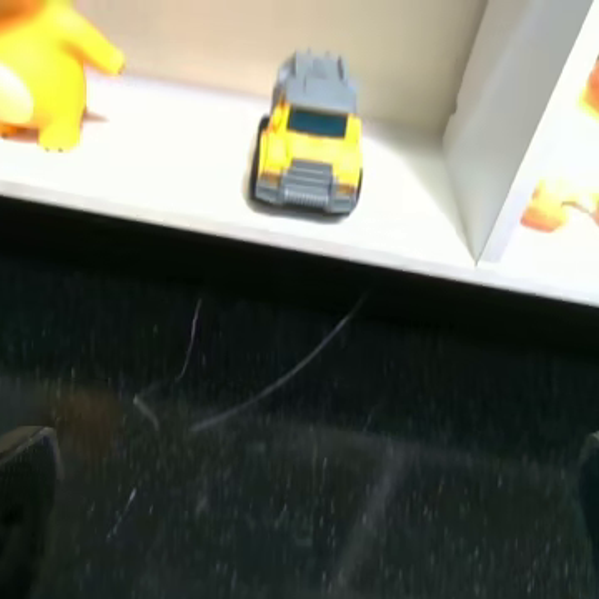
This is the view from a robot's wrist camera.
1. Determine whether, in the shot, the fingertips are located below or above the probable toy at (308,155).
below
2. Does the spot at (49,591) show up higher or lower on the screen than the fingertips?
lower
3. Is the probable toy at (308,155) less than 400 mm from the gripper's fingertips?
yes
